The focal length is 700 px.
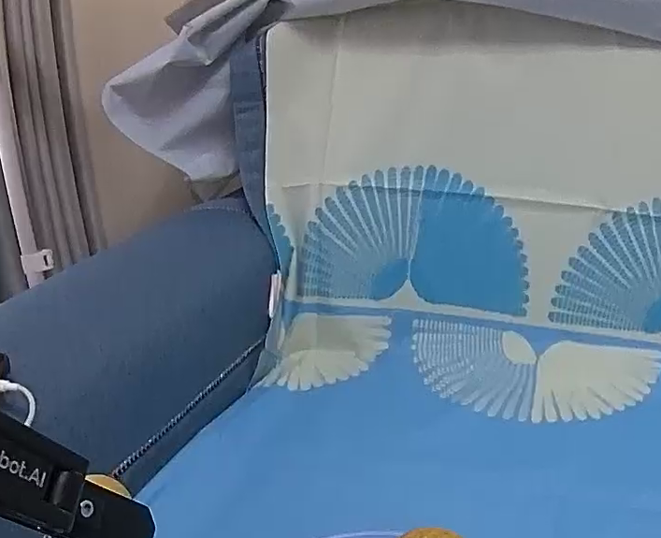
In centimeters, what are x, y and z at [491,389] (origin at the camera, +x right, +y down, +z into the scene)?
(16.3, 12.1, 69.0)

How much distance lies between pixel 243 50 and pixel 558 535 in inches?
26.60

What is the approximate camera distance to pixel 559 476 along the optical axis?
54.1 centimetres

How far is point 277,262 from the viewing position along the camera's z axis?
83.6 cm

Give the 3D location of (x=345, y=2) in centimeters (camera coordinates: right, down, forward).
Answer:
(0.9, -31.8, 79.0)

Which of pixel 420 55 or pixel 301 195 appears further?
pixel 301 195

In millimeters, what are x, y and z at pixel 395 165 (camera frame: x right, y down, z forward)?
(72, -120, 795)

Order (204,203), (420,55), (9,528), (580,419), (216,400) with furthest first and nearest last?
(204,203), (420,55), (216,400), (580,419), (9,528)

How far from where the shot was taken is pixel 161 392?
2.033 feet

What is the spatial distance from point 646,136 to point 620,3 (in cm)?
14.8

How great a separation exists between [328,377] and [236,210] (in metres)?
0.252

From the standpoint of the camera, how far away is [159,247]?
754 mm

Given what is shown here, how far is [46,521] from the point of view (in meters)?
0.151

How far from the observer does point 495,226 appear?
0.760 metres

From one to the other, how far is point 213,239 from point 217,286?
0.081 m

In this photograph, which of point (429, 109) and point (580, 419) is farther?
point (429, 109)

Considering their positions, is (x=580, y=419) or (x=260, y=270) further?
(x=260, y=270)

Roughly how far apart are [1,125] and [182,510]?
0.649 meters

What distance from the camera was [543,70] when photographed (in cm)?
72.1

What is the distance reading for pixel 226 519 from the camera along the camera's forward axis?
1.755ft

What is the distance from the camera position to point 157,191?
119.2 centimetres

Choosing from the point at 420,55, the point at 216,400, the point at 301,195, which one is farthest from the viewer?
the point at 301,195

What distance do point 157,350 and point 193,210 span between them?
306mm
